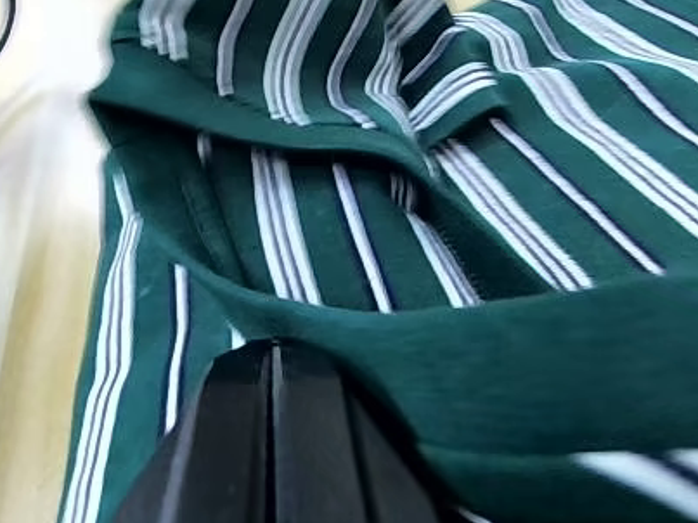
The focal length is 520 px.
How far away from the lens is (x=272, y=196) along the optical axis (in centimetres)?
12.2

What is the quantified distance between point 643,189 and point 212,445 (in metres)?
0.11

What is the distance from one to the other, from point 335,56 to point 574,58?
0.09 metres

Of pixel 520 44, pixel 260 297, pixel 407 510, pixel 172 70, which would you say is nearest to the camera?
pixel 407 510

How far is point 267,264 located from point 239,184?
26mm

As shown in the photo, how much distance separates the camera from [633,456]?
0.07m

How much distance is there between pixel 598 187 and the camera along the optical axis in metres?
0.12

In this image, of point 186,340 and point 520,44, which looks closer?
point 186,340

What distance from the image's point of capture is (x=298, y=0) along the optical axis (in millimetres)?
148

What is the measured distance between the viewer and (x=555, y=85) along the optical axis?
6.02 inches

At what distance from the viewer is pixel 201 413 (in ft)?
0.21

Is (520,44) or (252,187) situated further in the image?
(520,44)

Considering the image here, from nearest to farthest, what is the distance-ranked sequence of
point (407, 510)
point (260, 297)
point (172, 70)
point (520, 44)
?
1. point (407, 510)
2. point (260, 297)
3. point (172, 70)
4. point (520, 44)

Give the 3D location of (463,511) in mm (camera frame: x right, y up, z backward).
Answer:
(15, -33, -70)

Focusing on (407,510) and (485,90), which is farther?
(485,90)

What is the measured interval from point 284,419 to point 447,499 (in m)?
0.03

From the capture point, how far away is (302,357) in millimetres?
75

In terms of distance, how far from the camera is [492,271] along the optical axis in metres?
0.12

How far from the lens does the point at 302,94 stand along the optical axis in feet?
0.44

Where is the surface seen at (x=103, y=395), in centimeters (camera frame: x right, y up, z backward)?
(-5.5, -3.0, -11.2)

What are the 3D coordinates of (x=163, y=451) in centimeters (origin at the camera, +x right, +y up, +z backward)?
(-2.2, -2.3, -6.1)

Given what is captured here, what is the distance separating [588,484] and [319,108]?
101 millimetres

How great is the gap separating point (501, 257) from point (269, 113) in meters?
0.06
